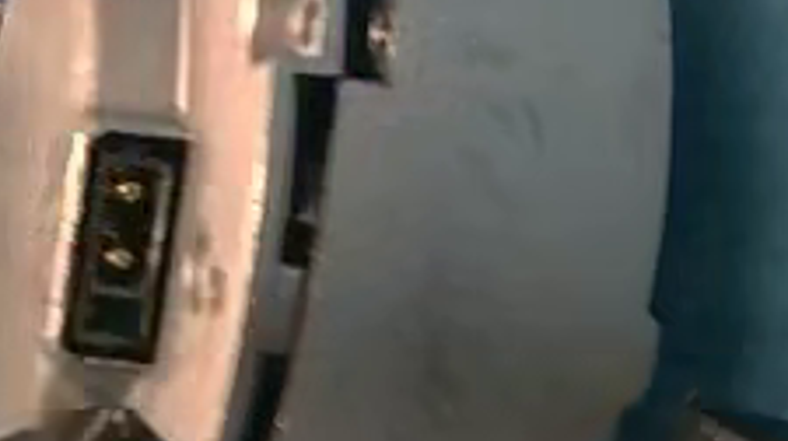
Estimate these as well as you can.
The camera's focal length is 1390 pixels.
[request] Measure longest side of the small socket.
[reply] 0.017 m.
[request] Tell me how far into the scene the small socket sits, measured from the camera.
[reply] 0.100 m.
